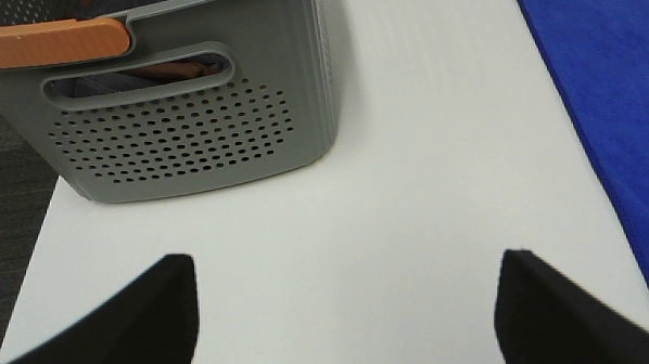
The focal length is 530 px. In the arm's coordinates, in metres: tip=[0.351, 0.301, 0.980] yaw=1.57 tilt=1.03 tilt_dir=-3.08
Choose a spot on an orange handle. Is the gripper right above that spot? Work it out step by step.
Orange handle: pixel (59, 41)
Spot straight below the gripper: below the picture
Offset right in the picture ≈ -0.168 m
Offset up in the picture ≈ 0.189 m
Picture right, in the arm's axes = (cos(yaw), sin(yaw)) = (cos(1.57), sin(1.57)) = (0.001, 1.000)
Picture up, in the arm's axes = (-sin(yaw), cos(yaw)) = (-1.000, 0.001)
Move = offset right * picture right + offset up * picture up = -0.168 * (0.001, 1.000) + 0.189 * (-1.000, 0.001) = (-0.189, -0.168) m
New position = tip + move = (0.351, 0.301) + (-0.189, -0.168) = (0.162, 0.133) m
Distance to move = sqrt((-0.189)^2 + (-0.168)^2) = 0.253 m
Lined up (within 0.02 m)? 0.253 >= 0.02, so no
